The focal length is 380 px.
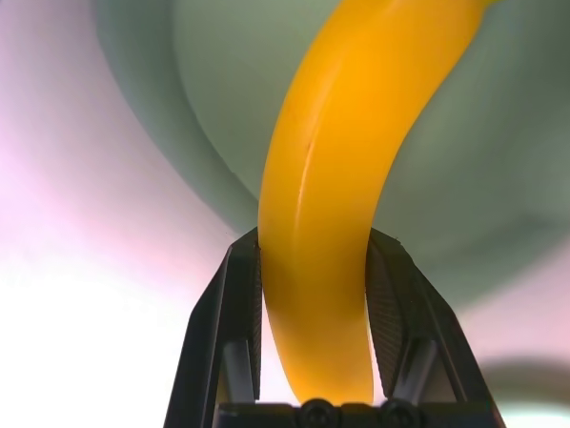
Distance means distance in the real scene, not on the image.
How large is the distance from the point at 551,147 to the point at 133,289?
0.202 meters

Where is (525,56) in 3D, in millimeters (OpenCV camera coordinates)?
(96, -63, 149)

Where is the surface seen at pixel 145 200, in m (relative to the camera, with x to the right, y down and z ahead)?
(-0.065, -0.006, 0.173)

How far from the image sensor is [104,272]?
184 mm

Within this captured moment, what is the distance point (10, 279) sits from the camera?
186 millimetres

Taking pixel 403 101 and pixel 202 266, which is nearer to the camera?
pixel 403 101

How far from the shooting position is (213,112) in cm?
16.1

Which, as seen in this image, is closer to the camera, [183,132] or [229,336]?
[229,336]

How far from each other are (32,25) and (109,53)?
0.032m

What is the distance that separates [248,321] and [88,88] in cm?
13.3

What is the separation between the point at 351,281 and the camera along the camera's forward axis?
0.368 feet

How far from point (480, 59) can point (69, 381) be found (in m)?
0.257

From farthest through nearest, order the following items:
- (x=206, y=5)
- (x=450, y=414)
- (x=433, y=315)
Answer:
(x=206, y=5), (x=433, y=315), (x=450, y=414)

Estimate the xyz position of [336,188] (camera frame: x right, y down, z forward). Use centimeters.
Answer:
(1.4, -0.7, 10.3)

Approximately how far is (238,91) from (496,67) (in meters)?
0.105

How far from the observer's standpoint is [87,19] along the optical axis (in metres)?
0.151

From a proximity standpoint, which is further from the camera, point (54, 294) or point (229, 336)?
point (54, 294)

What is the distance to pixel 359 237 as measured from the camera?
0.360 feet

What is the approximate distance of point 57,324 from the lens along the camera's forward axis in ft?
0.634

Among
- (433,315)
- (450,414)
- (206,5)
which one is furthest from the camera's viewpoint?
(206,5)

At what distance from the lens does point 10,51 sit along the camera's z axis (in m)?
0.155

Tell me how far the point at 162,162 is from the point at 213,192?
2.6cm

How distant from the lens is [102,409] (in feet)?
0.683
